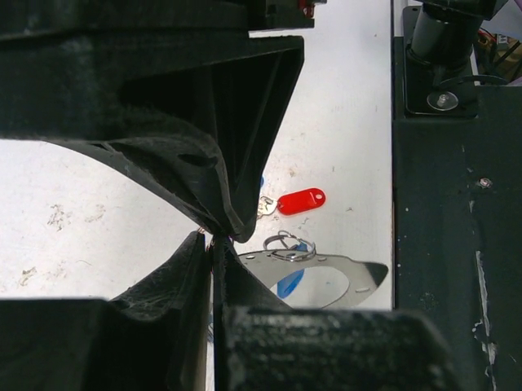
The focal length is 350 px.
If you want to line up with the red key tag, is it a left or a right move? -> Right.
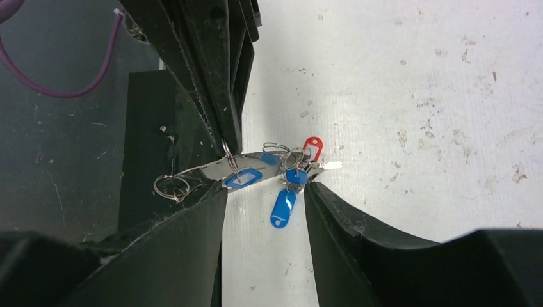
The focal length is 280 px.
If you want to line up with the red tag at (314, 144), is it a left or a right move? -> Right.
